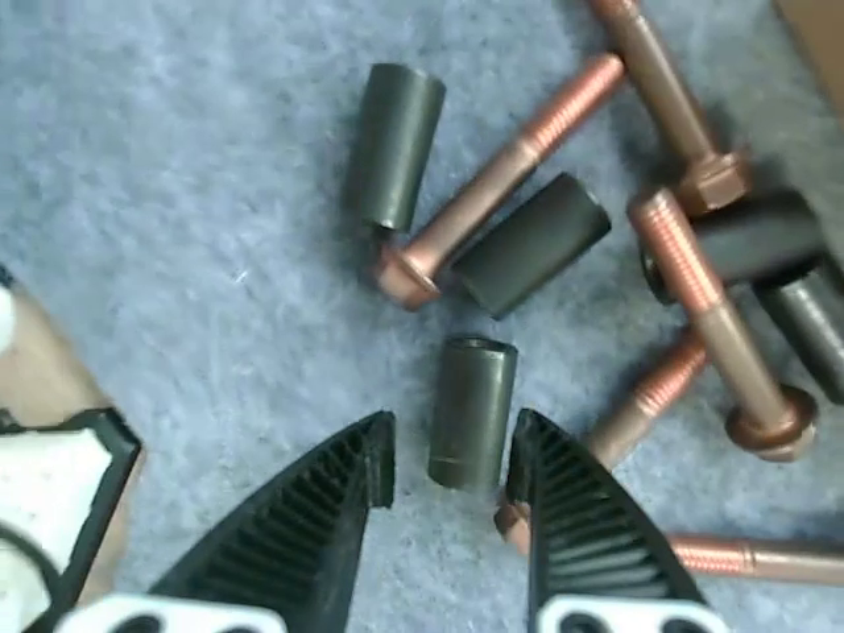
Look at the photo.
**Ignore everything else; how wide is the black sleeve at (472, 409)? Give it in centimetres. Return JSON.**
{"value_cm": 1.8}

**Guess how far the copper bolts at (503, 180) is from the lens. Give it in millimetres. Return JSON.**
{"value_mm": 136}

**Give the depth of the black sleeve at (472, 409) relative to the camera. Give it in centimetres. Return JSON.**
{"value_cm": 13.8}

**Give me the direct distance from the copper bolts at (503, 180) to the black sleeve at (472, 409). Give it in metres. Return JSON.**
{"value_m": 0.053}

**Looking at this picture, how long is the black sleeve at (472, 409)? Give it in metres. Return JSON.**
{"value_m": 0.036}

